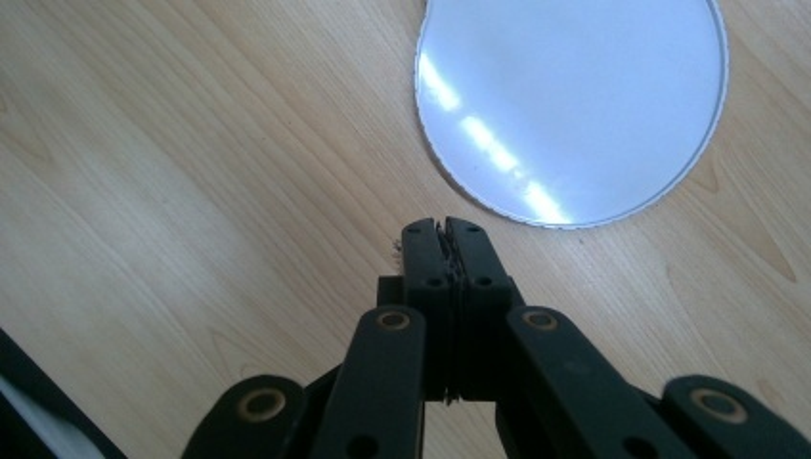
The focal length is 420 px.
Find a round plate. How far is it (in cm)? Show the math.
Position in the image: (572, 88)
Edge pixels: (419, 113), (720, 113)
Apparent size = 720 − 419 = 301 px
Actual size ≈ 16.6 cm
Depth = focal length × actual size ÷ apparent size = 420 × 16.6 ÷ 301 = 23.2 cm
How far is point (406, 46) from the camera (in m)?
0.24
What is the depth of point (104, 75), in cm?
24.5
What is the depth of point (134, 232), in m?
0.25
